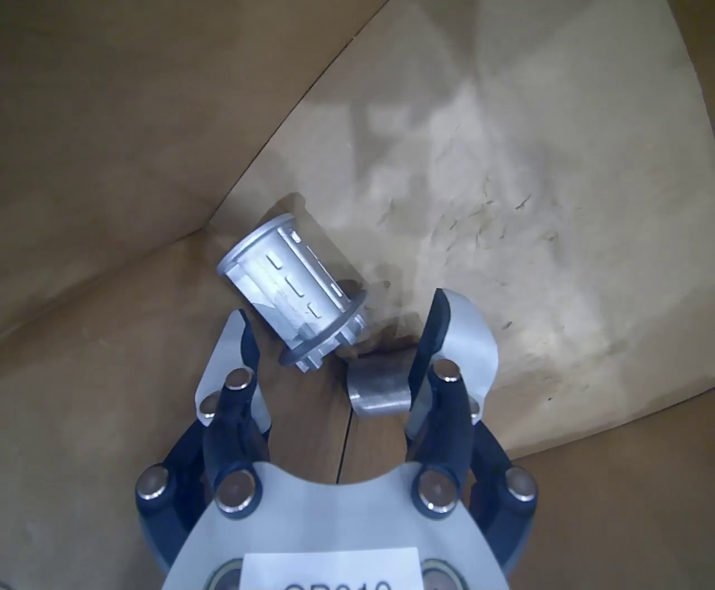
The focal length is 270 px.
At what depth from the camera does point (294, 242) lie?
0.461 ft

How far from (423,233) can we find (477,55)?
0.078 meters

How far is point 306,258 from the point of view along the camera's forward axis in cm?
14.2

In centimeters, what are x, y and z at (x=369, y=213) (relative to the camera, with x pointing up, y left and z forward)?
(4.3, -0.9, 14.1)

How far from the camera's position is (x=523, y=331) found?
16.2cm

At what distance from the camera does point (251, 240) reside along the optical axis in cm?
13.3

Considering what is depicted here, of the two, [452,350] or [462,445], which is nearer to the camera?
[462,445]

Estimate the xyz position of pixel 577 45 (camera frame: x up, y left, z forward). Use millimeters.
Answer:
(99, -89, 92)

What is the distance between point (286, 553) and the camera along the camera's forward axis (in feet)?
0.162

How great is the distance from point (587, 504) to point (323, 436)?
206 millimetres

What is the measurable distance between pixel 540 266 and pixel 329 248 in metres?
0.115

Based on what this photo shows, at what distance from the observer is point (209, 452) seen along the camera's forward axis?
0.068m

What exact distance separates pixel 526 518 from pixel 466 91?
0.488ft

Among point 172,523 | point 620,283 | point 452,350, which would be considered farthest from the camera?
point 620,283

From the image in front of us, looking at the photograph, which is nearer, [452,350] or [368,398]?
[452,350]

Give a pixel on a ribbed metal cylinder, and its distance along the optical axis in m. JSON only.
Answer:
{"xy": [291, 274], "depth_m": 0.139}

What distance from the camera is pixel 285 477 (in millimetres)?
61

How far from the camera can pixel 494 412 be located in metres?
0.199
